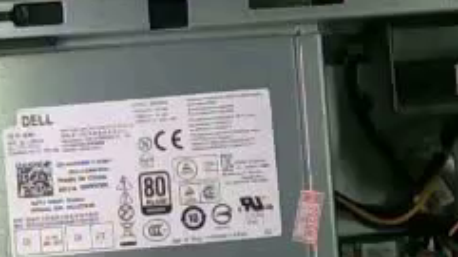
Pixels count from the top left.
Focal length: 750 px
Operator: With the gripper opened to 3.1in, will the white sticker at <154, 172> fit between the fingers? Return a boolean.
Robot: True
